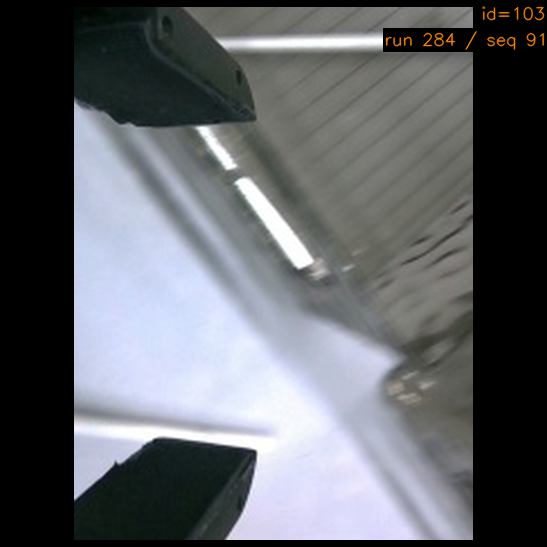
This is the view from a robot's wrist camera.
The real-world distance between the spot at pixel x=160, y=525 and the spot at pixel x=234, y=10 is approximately 18.7 cm.
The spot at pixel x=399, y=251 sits 22.9 cm from the camera.
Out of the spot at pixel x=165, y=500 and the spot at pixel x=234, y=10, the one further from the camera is the spot at pixel x=234, y=10.
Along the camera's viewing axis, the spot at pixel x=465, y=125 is 23.5 cm out.
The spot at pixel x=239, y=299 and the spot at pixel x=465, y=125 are 13.8 cm apart.
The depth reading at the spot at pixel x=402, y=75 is 22.2 cm.
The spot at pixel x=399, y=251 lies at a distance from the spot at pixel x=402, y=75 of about 8.1 cm.
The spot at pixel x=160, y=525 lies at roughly 7.9 cm from the camera.
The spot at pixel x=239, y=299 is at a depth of 20.9 cm.
